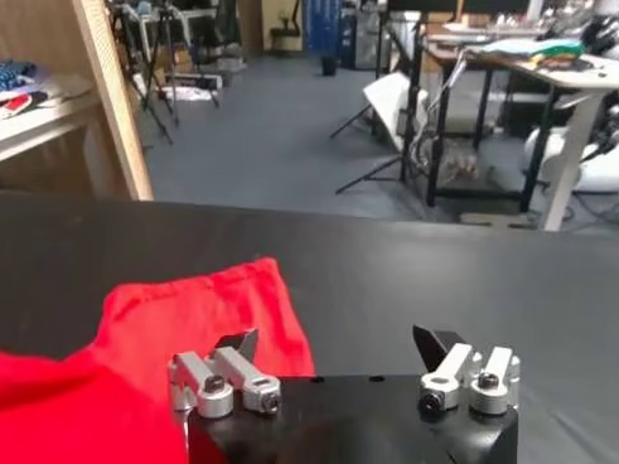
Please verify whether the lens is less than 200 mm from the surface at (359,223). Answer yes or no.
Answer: no
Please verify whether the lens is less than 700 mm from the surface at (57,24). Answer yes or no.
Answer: no
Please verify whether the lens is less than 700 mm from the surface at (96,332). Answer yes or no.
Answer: yes
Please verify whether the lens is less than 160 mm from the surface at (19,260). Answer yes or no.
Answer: no
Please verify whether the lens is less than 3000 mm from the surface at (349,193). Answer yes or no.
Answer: yes
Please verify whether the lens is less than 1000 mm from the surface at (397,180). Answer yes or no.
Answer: no
